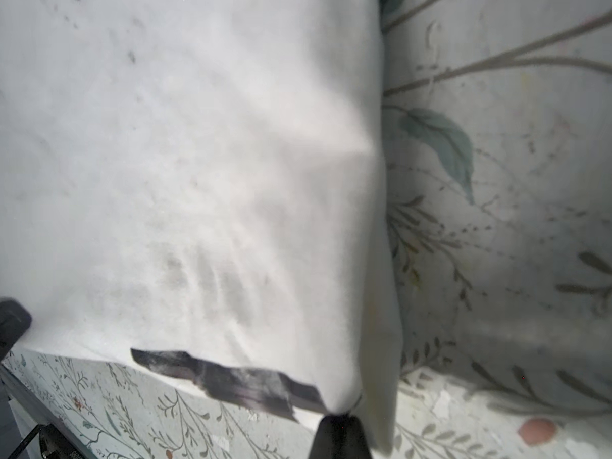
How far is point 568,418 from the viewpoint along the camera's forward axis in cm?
7.9

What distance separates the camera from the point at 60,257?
0.161m

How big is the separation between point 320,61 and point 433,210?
0.147 ft

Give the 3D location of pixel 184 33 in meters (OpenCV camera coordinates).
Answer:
(-0.031, -0.047, 0.094)

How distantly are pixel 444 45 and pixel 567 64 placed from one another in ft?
0.085

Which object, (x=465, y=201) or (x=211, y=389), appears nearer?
(x=465, y=201)

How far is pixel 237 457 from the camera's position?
0.190 m

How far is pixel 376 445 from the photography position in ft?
0.317

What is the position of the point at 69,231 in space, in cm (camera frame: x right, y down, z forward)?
(-9.8, 0.1, 15.5)

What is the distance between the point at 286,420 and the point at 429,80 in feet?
0.464

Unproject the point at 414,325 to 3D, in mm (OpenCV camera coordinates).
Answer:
(34, 28, 101)

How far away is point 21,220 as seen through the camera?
169 mm

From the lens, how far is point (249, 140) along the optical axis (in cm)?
8.9

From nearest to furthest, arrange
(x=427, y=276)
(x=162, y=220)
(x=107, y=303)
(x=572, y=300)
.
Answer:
(x=572, y=300) < (x=427, y=276) < (x=162, y=220) < (x=107, y=303)

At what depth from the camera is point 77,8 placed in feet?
0.402

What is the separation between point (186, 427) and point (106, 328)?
4.24 inches

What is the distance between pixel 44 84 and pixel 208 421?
17.1 centimetres

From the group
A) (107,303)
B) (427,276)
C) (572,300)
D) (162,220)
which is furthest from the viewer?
(107,303)

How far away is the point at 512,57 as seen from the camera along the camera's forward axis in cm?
7.0

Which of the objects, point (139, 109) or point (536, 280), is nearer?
point (536, 280)

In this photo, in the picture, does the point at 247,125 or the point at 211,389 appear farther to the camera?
the point at 211,389

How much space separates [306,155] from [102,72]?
8.2 centimetres

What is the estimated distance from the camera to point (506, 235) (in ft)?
0.258
